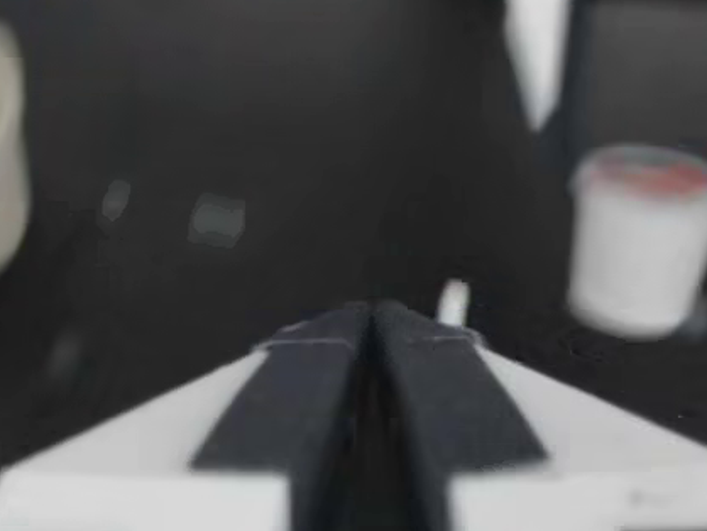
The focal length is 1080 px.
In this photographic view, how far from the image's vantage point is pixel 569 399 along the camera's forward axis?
82mm

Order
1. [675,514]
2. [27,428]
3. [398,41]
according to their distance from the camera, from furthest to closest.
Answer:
[398,41] > [27,428] > [675,514]

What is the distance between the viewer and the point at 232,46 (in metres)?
0.524

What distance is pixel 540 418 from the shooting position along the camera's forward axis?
0.078 meters

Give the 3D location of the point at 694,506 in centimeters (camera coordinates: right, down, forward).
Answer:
(2.0, 1.4, 6.2)

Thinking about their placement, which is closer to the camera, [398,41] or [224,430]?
[224,430]

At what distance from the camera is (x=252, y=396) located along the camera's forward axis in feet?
0.282

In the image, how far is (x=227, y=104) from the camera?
0.506m

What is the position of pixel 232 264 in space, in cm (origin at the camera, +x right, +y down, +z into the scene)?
(-5.1, 0.0, 46.0)

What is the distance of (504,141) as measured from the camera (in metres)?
0.507

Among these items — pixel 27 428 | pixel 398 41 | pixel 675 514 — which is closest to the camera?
pixel 675 514

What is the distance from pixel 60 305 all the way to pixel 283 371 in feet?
1.207

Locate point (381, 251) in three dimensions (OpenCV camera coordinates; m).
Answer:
(0.012, -0.006, 0.469)

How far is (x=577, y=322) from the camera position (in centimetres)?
45.8

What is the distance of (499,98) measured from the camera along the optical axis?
0.522m

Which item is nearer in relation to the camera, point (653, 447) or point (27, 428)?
point (653, 447)

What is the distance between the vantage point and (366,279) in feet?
1.510

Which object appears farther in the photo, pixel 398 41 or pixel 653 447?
pixel 398 41

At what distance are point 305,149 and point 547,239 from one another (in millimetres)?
117

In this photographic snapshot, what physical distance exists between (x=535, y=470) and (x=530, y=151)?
1.472 ft

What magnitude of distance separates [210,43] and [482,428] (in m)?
0.470

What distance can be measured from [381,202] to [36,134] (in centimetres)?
15.8

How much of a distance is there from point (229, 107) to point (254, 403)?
433 millimetres
